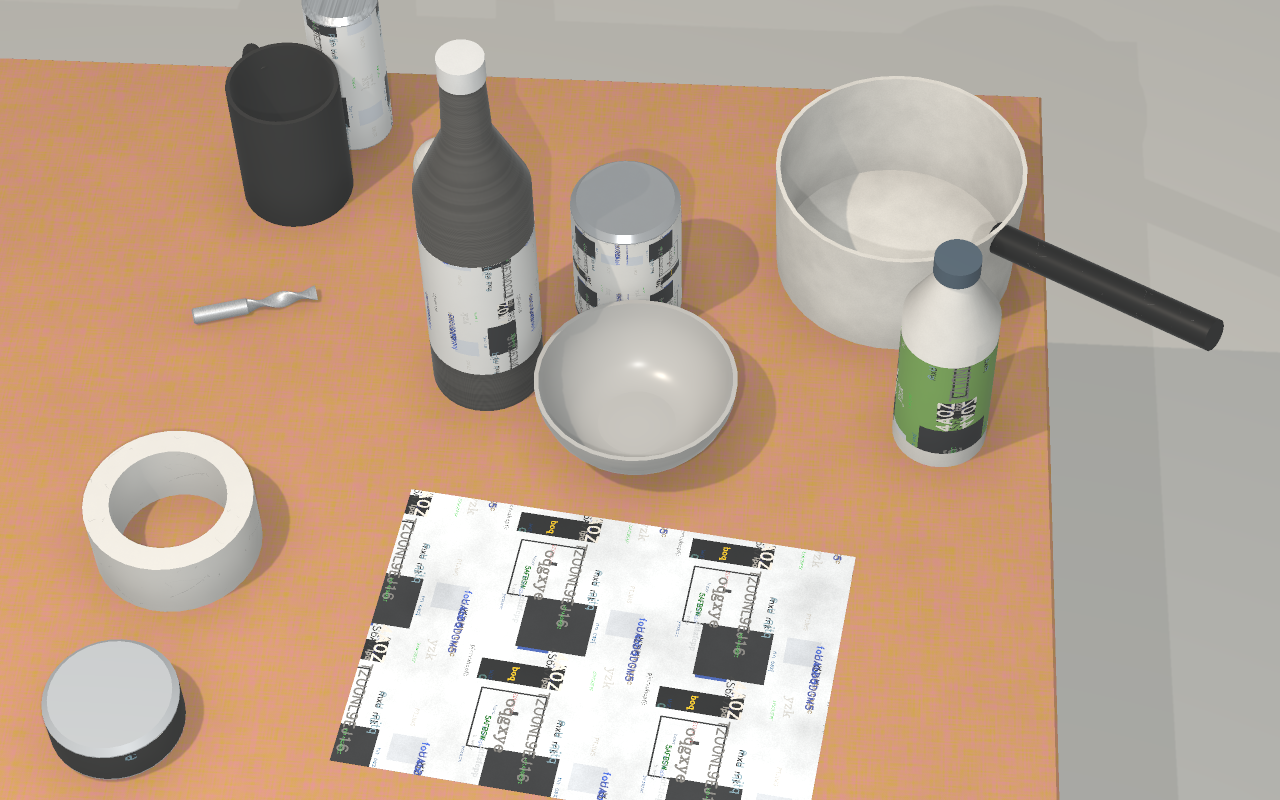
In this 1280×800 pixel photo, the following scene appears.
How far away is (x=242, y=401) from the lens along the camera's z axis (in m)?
1.929

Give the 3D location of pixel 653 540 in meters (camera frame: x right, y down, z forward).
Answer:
(0.009, 0.092, 1.853)

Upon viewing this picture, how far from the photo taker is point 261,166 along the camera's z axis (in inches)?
77.90

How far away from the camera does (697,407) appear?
6.258 ft

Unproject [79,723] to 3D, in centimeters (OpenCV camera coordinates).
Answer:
(-34.2, 19.8, 173.5)

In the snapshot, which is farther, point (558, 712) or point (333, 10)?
point (333, 10)

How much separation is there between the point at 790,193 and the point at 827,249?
0.117m

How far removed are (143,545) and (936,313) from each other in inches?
20.54

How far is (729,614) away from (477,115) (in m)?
0.359

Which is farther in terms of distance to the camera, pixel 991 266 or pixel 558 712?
pixel 991 266

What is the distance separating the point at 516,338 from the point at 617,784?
312 mm

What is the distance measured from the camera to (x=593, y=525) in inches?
73.28

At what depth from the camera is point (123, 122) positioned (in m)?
2.088

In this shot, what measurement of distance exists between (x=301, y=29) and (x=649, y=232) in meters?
1.360

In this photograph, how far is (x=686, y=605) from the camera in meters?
1.822

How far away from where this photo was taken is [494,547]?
6.076ft

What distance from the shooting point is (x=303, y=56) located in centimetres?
199.1

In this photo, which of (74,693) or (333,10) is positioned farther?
(333,10)

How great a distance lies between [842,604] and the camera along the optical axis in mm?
1821

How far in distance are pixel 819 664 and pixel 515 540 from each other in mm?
218

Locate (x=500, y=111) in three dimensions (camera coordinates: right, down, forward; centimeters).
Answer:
(-10.3, -21.2, 208.9)
